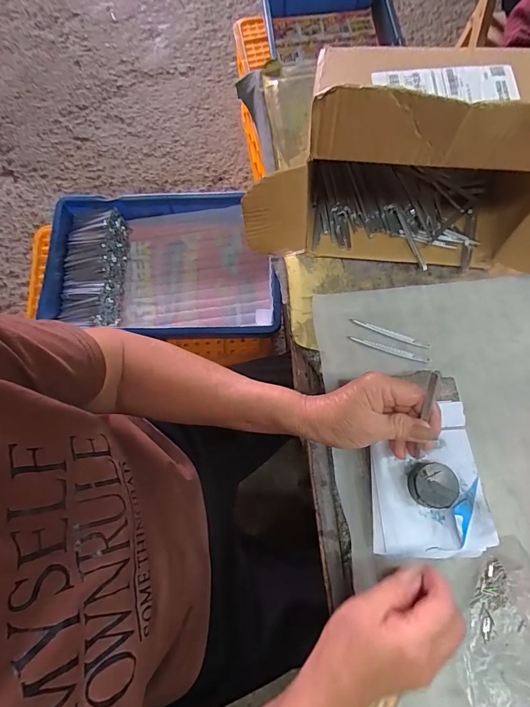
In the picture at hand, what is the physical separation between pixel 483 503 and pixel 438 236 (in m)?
0.297

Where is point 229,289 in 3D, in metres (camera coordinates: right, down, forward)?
(-0.067, -0.122, 0.755)

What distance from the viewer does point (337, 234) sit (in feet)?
1.557

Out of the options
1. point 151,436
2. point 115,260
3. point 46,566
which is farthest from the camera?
point 115,260

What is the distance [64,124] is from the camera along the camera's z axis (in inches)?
44.90

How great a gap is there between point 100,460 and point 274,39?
1.028 meters

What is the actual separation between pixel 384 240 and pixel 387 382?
228 mm

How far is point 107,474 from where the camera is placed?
0.289 meters

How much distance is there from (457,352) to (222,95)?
3.778 ft

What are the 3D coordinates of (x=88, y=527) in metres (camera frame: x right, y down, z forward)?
(-0.120, 0.119, 0.264)

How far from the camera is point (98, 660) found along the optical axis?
24.0 centimetres

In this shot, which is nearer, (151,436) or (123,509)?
(123,509)

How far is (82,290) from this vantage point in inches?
27.72

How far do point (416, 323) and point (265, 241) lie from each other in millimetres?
193

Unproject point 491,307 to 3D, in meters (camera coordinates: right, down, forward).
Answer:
(0.259, -0.052, 0.447)

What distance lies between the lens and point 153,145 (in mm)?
1157

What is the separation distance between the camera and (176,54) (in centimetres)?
122.9

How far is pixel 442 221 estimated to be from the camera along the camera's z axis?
18.73 inches

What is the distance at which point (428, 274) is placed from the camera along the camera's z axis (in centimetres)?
46.4

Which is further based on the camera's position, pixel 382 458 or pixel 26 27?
pixel 26 27

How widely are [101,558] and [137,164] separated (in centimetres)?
113.3

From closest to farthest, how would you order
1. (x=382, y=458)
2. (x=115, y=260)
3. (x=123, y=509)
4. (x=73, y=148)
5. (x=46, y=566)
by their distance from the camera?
1. (x=46, y=566)
2. (x=123, y=509)
3. (x=382, y=458)
4. (x=115, y=260)
5. (x=73, y=148)
